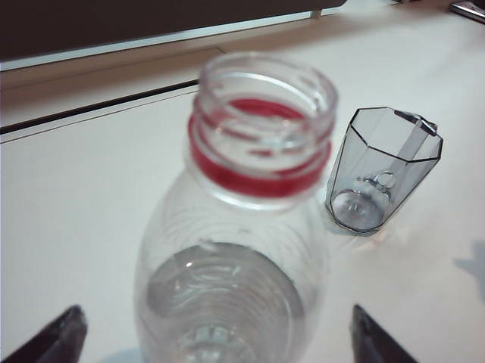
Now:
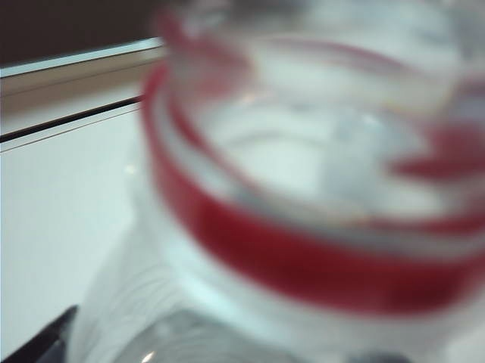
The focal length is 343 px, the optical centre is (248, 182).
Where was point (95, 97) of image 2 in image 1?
[149, 81]
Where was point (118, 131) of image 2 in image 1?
[167, 113]
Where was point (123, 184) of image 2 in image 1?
[168, 158]
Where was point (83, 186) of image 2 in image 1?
[137, 157]
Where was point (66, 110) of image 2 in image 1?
[124, 92]
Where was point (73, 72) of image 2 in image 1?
[130, 57]
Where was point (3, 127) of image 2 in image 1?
[72, 103]
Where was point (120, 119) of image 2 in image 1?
[168, 102]
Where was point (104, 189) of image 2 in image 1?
[153, 161]
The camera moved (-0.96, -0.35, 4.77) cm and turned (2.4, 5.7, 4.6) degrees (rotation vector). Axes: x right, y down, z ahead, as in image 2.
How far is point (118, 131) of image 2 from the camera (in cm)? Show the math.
Same point in image 1: (167, 113)
Lens distortion: small
With the camera's turn undone = (167, 113) rotated by (-2.4, -5.7, -4.6) degrees = (126, 134)
Disparity in x = 126 - 118 = 8 px, too small to triangulate
Depth ≈ 38.6 cm
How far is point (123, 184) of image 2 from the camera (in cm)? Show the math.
Same point in image 1: (168, 158)
Lens distortion: small
With the camera's turn undone = (168, 158) rotated by (-2.4, -5.7, -4.6) degrees = (130, 180)
Disparity in x = 130 - 123 = 7 px, too small to triangulate
Depth ≈ 32.5 cm
